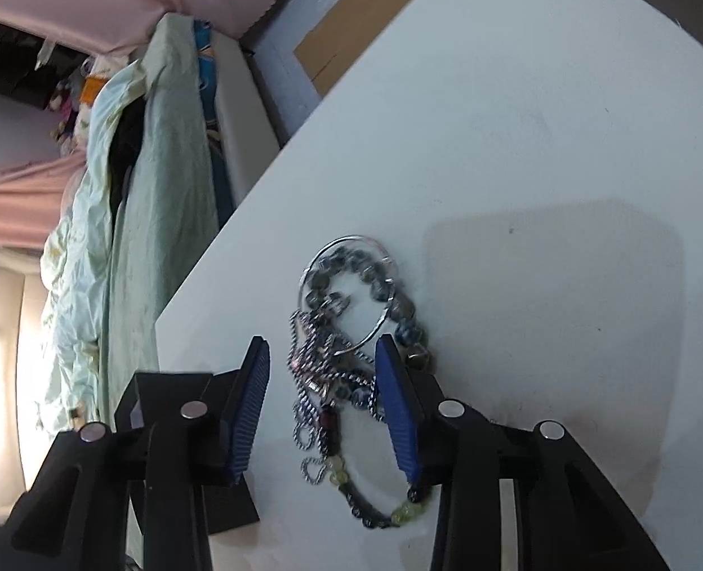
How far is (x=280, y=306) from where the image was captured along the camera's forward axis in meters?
0.19

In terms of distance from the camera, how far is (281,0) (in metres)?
1.17

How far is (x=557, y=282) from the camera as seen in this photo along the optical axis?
95 mm

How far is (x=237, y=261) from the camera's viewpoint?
22.6 centimetres

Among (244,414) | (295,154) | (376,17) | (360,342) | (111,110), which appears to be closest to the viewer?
(244,414)

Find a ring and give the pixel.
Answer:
[347,324]

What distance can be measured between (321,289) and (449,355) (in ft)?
0.23

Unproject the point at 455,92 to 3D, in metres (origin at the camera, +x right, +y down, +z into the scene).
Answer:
(0.044, -0.078, 0.121)

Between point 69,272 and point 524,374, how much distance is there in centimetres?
138.4

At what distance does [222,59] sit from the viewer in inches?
36.75

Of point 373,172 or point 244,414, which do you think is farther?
point 373,172

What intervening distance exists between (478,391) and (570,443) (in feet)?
0.15

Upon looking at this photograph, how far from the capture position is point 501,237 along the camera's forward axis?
0.358 feet

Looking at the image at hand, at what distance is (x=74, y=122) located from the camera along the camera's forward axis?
1505 mm

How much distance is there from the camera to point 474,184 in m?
0.12

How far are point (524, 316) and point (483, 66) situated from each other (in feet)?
0.32

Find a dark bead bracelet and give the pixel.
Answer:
(372, 514)

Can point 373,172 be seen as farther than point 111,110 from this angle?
No

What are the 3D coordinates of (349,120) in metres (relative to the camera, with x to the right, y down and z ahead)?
(0.000, -0.084, 0.163)
